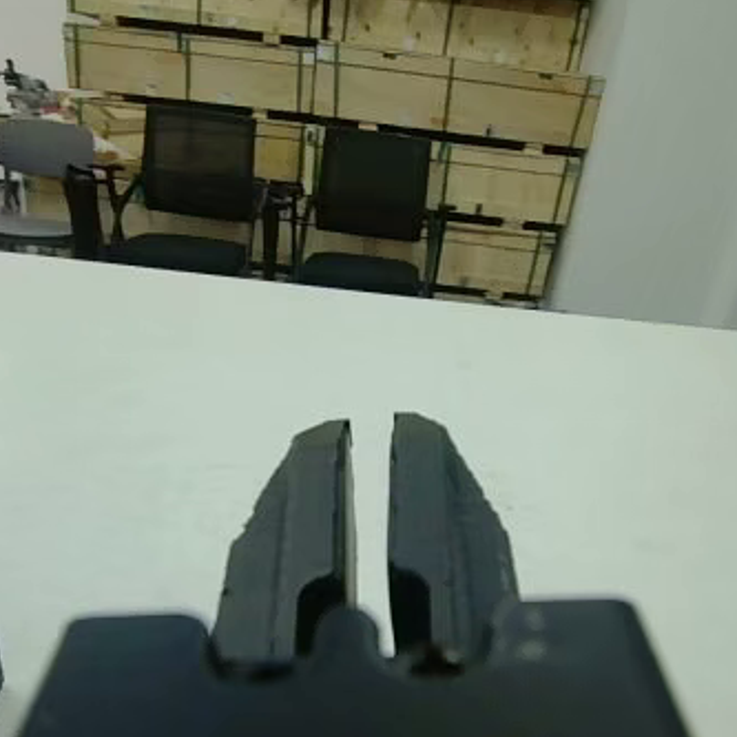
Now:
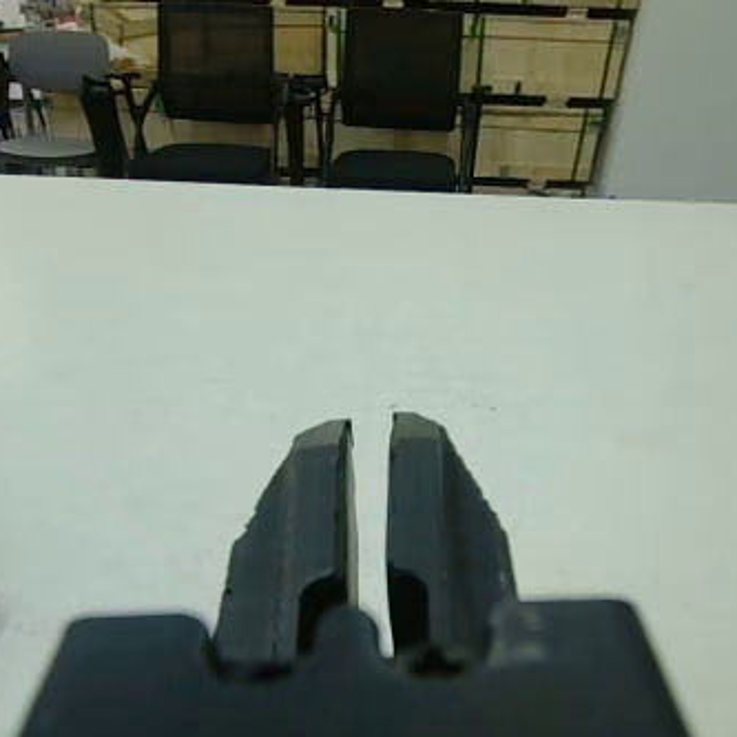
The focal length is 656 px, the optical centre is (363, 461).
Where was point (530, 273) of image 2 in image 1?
[524, 379]
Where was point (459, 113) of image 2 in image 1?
[424, 227]
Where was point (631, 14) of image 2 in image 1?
[582, 152]
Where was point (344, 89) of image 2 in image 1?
[318, 197]
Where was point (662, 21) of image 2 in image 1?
[611, 159]
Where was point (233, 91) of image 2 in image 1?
[212, 190]
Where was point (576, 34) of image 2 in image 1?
[532, 166]
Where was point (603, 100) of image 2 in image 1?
[555, 225]
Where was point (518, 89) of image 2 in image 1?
[479, 210]
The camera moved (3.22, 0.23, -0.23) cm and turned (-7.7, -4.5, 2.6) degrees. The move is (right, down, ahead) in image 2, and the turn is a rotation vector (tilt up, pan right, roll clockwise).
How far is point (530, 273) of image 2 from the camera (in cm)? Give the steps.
In image 1: (524, 379)
Lens distortion: small
Without the rotation = (524, 379) rotated by (7.7, 4.5, -2.6) degrees = (579, 275)
Disparity in x = 579 - 530 = 49 px
Pixels from centre = 579 - 363 = 216 px
Depth = (focal length * move right - pixels from centre * move ahead) / disparity = (656 * 3.22 - 216 * (-0.23)) / 49 = (2112.32 - (-49.68)) / 49 = 2162 / 49 = 44.1 cm
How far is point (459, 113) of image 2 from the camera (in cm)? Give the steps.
In image 1: (424, 227)
Lens distortion: small
Without the rotation = (424, 227) rotated by (7.7, 4.5, -2.6) degrees = (468, 115)
Disparity in x = 468 - 459 = 9 px, too small to triangulate
Estimated depth ~ 228.1 cm
